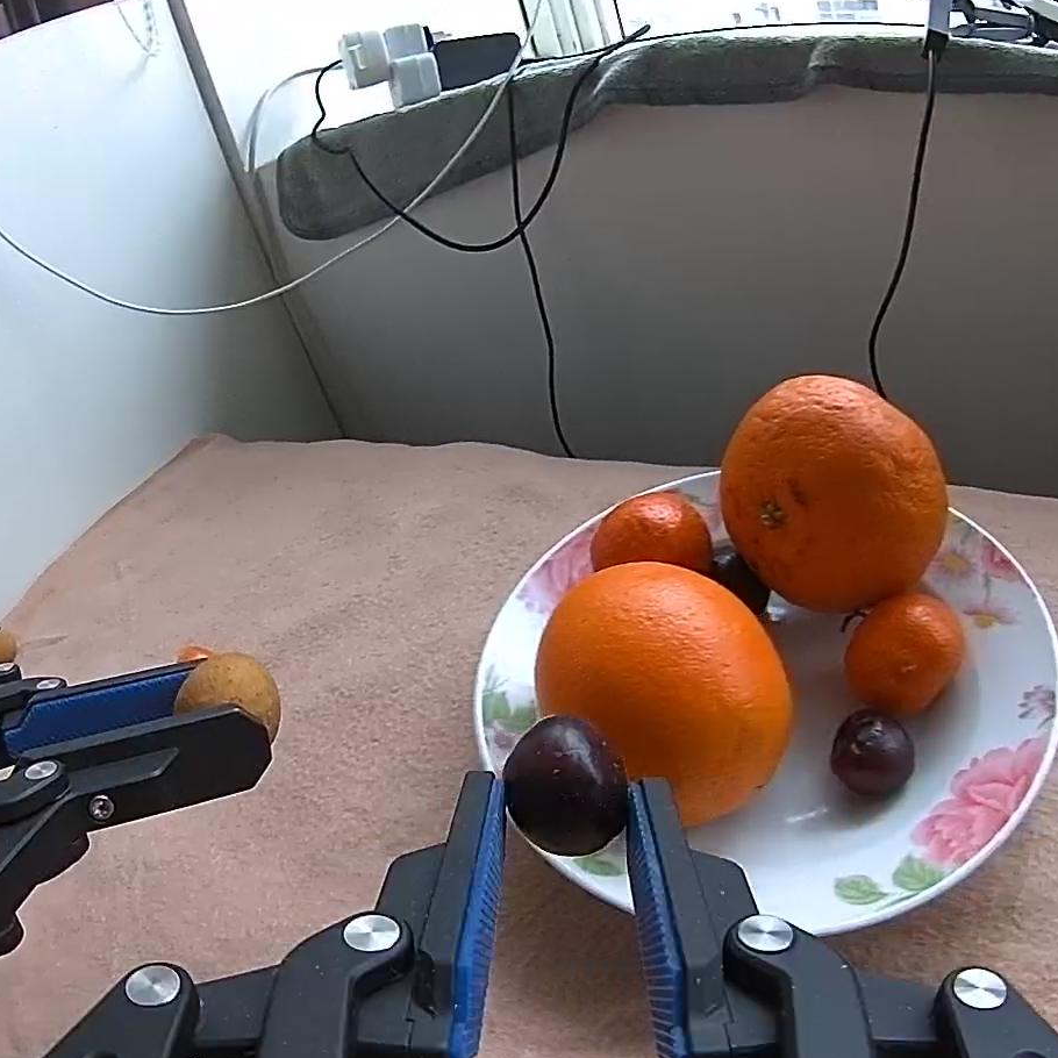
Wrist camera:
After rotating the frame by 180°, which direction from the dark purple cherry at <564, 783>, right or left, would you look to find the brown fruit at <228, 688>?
right
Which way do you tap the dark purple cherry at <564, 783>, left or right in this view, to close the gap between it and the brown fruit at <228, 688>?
left
